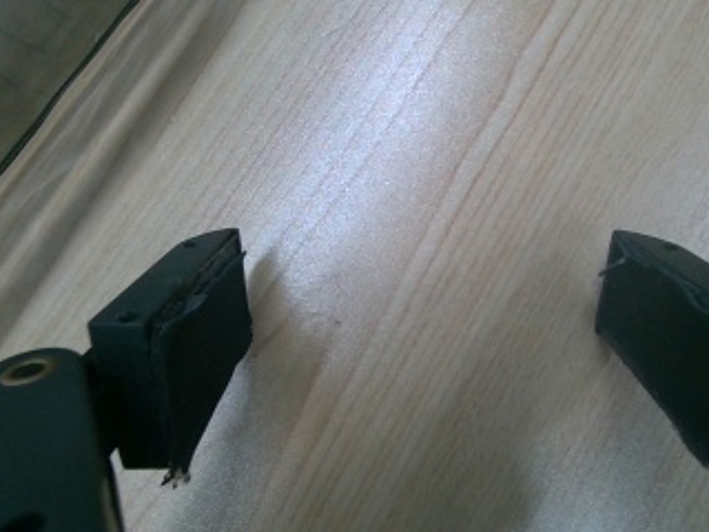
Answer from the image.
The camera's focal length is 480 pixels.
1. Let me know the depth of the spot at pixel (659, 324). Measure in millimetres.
74 millimetres, roughly.
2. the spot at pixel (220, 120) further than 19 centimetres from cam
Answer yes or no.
no
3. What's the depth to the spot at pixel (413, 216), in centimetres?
Somewhere near 10.9 centimetres.
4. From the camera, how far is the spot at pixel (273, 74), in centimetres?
I'd say 11.8 centimetres.
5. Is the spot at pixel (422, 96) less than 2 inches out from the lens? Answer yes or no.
no
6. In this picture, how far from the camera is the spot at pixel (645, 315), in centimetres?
About 7.7 centimetres from the camera.
